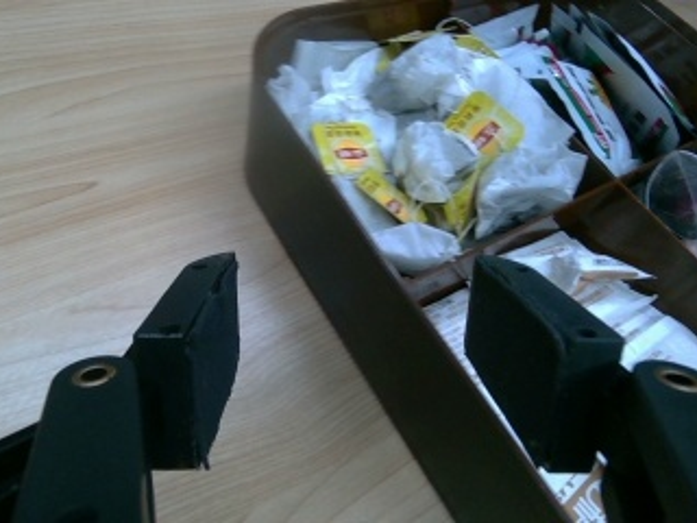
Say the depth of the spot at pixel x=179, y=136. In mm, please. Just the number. 227
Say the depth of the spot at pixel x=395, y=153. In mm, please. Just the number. 194
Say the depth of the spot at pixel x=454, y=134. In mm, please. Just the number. 216
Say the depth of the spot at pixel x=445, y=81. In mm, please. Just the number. 213
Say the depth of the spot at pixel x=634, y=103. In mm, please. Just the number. 260
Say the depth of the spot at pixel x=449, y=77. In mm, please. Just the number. 214
